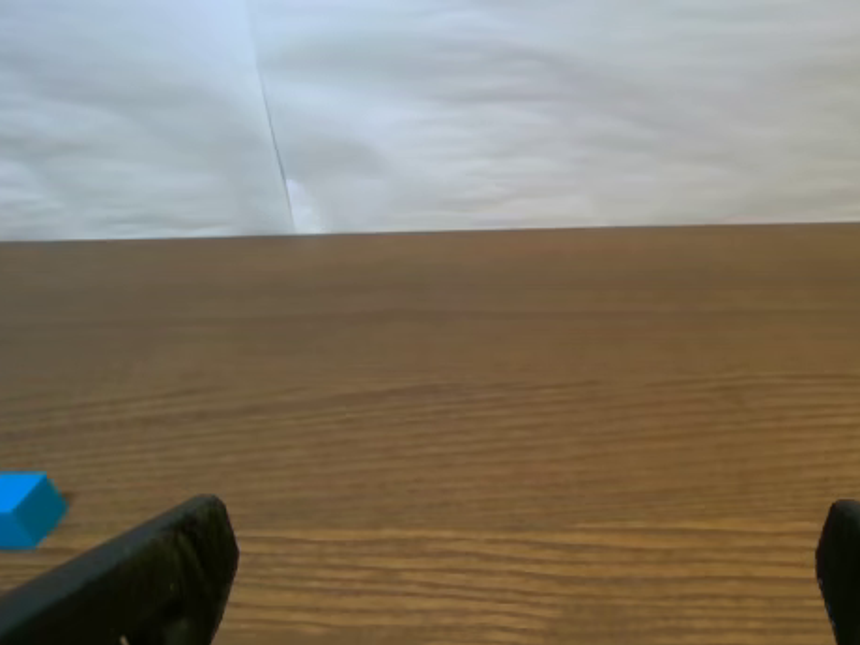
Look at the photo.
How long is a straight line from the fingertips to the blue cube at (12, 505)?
about 32.3 centimeters
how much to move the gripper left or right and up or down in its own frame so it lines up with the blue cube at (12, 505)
left by 25.3 centimeters; down by 13.7 centimeters
